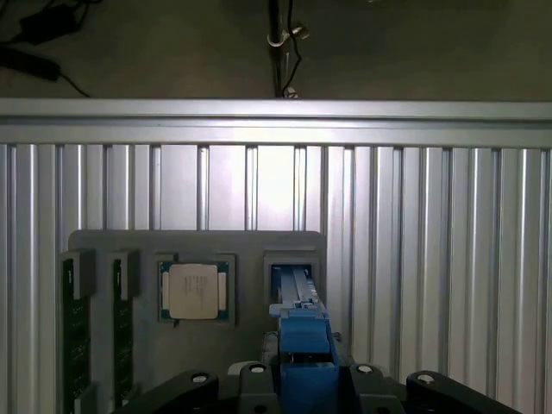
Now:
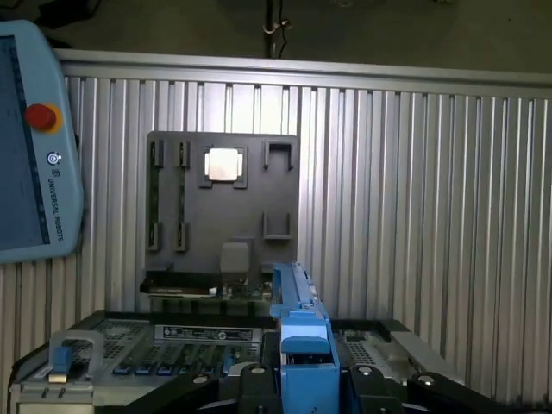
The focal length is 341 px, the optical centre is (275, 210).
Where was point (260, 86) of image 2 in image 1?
[255, 147]
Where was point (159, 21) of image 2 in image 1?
[155, 31]
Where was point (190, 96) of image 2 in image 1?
[138, 167]
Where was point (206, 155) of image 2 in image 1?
[165, 276]
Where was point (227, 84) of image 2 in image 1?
[199, 146]
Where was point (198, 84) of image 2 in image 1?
[152, 146]
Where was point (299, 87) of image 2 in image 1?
[324, 145]
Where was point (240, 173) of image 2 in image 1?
[222, 306]
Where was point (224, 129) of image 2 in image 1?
[198, 221]
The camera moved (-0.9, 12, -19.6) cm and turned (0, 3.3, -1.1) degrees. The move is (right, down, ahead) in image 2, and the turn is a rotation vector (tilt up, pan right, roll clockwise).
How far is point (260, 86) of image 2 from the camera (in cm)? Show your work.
Match in image 1: (255, 147)
Lens distortion: small
Without the rotation = (255, 147) rotated by (0, -3.3, 1.1) degrees = (236, 146)
Parallax in y = 146 - 86 = 60 px
Pixels from centre = 146 - 210 = -64 px
Depth = (focal length * move down - pixels from centre * move ahead) / parallax = (341 * 12 - (-64) * (-19.6)) / 60 = (4092 - 1254.4) / 60 = 2837.6 / 60 = 47.3 cm
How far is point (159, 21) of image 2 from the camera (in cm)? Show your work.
Match in image 1: (155, 31)
Lens distortion: small
Without the rotation = (155, 31) rotated by (0, -3.3, 1.1) degrees = (136, 25)
Parallax in x = 136 - 159 = -23 px
Pixels from centre = 136 - 275 = -139 px
Depth = (focal length * move right - pixels from centre * move ahead) / parallax = (341 * (-0.9) - (-139) * (-19.6)) / (-23) = (-306.9 - 2724.4) / (-23) = -3031.3 / (-23) = 131.8 cm
